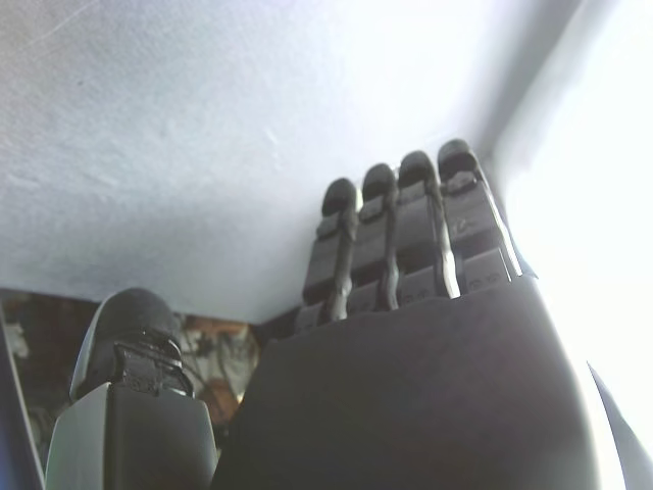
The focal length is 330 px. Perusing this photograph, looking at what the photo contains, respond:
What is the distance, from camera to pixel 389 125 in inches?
14.46

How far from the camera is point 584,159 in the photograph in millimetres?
457

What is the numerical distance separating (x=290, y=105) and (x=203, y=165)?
0.088m

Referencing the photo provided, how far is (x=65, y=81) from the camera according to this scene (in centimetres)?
16.9

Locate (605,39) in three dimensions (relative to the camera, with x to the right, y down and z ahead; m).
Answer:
(0.267, -0.231, 0.341)

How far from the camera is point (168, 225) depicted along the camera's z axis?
332mm

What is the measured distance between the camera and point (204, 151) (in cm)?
26.8

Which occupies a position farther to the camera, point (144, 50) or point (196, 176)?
point (196, 176)

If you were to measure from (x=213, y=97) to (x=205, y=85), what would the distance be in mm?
12

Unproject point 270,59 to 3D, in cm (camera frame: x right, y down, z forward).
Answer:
(-5.2, -13.3, 22.2)

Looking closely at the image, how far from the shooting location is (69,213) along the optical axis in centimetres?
25.4

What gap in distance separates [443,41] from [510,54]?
0.399 feet

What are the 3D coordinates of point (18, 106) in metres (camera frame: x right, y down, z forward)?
(-0.171, -0.079, 0.168)

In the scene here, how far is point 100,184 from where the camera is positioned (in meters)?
0.244

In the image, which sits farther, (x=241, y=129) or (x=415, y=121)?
(x=415, y=121)

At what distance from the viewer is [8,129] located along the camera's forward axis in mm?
175

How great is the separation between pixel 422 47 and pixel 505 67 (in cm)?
15.4

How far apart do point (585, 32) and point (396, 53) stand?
23.4 centimetres

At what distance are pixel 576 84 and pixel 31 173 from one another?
0.532 m

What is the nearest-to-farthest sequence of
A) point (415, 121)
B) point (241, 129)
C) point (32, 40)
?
1. point (32, 40)
2. point (241, 129)
3. point (415, 121)

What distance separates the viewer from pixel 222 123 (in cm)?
25.0

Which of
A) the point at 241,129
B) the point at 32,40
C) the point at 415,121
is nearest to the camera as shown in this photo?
the point at 32,40

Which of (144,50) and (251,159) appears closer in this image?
(144,50)
